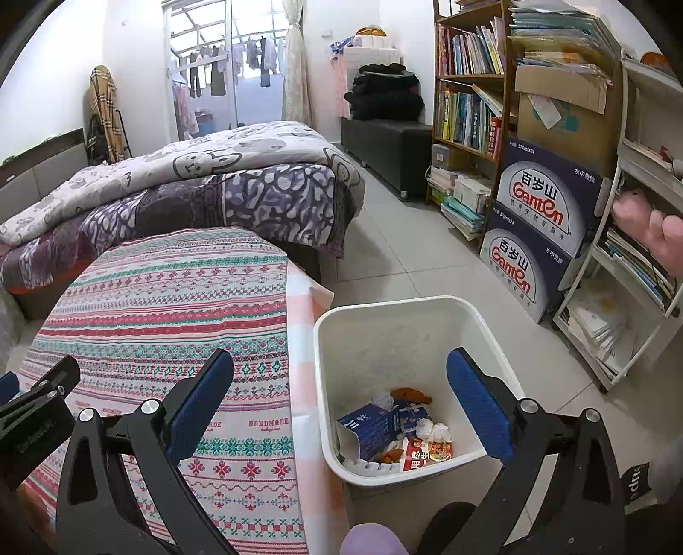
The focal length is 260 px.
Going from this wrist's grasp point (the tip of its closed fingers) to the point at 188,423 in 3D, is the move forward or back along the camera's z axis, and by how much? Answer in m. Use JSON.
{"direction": "back", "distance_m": 0.066}

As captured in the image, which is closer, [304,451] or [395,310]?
[304,451]

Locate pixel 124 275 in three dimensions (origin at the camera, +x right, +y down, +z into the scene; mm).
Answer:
(-427, -7, 389)

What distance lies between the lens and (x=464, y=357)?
0.09 meters

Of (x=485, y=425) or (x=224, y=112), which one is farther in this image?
(x=224, y=112)

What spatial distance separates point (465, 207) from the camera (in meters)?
0.90

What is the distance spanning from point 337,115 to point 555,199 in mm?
2202

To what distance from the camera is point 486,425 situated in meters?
0.07

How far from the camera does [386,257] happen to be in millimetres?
902

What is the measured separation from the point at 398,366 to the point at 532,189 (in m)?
0.62

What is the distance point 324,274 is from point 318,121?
6.590 ft

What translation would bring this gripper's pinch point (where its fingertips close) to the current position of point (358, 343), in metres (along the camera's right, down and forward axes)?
(0.024, 0.056, 0.239)

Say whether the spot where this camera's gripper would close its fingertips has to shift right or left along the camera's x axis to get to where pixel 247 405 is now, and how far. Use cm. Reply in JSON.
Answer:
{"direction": "left", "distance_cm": 9.5}

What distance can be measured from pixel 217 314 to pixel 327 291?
0.549 ft

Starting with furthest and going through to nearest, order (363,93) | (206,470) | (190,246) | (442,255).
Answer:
(363,93) → (442,255) → (190,246) → (206,470)

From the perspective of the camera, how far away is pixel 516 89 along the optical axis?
0.50 m

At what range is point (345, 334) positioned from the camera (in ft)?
1.16

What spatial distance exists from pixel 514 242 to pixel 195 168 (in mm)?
950

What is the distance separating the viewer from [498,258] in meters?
0.78

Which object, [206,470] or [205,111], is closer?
[206,470]

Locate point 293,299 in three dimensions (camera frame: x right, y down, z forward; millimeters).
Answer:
(-65, 28, 354)

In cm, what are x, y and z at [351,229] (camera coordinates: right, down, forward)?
(4.1, -20.4, 106.8)

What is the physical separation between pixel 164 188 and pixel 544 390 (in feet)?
3.62

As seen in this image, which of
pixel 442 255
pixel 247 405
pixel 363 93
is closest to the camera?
pixel 247 405

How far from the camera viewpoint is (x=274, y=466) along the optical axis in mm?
182

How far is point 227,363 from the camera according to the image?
0.324ft

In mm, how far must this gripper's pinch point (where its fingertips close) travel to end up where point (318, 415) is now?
136
